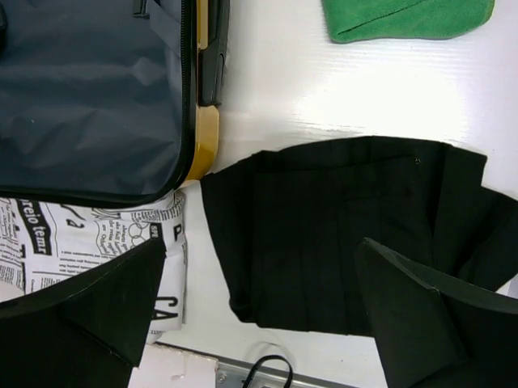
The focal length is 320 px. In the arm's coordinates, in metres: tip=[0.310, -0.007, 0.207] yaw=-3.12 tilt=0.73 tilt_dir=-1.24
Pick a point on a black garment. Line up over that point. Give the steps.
Black garment: at (290, 212)
Going straight down, the gripper lands at: (306, 189)
Error right in the picture ~ -0.017 m
Error up in the picture ~ -0.024 m
Picture right, in the arm's axes = (cos(yaw), sin(yaw)) = (cos(-3.12), sin(-3.12)) = (-1.000, -0.022)
Picture up, in the arm's axes = (-sin(yaw), cos(yaw)) = (0.022, -1.000)
Move = error right * picture right + error up * picture up = -0.017 * (-1.000, -0.022) + (-0.024) * (0.022, -1.000) = (0.016, 0.024) m
Target = tip + move = (0.310, -0.007) + (0.016, 0.024) = (0.326, 0.017) m
Distance to move = sqrt(0.016**2 + 0.024**2) = 0.029 m
Lined up before moving (within 0.02 m)? 0.029 >= 0.02, so no
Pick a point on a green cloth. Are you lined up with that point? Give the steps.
Green cloth: at (353, 19)
Going straight down, the gripper lands at: (306, 189)
Error right in the picture ~ 0.040 m
Error up in the picture ~ 0.165 m
Picture right, in the arm's axes = (cos(yaw), sin(yaw)) = (cos(-3.12), sin(-3.12)) = (-1.000, -0.022)
Picture up, in the arm's axes = (-sin(yaw), cos(yaw)) = (0.022, -1.000)
Move = error right * picture right + error up * picture up = 0.040 * (-1.000, -0.022) + 0.165 * (0.022, -1.000) = (-0.036, -0.166) m
Target = tip + move = (0.310, -0.007) + (-0.036, -0.166) = (0.274, -0.173) m
Distance to move = sqrt((-0.036)**2 + (-0.166)**2) = 0.170 m
Lined up (within 0.02 m)? 0.170 >= 0.02, so no
